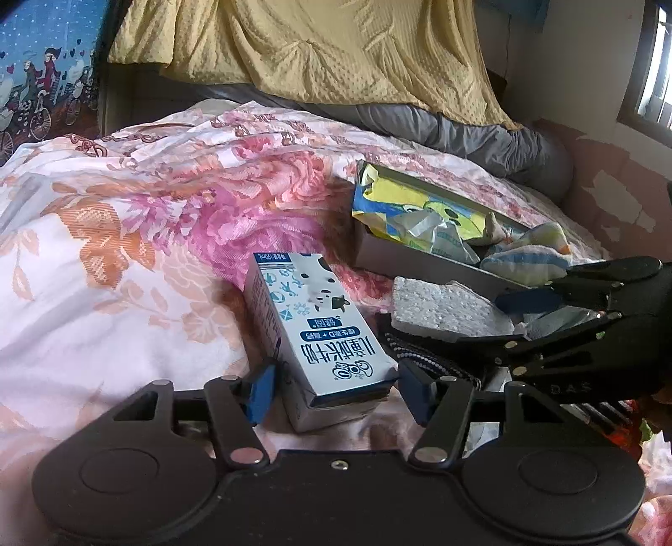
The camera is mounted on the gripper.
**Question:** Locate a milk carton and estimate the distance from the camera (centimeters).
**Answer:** column 311, row 331, 17 cm

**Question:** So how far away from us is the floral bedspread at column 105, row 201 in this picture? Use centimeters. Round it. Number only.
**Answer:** 13

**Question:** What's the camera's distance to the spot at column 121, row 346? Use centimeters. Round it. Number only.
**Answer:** 10

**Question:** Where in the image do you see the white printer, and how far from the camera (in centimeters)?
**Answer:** white printer not found

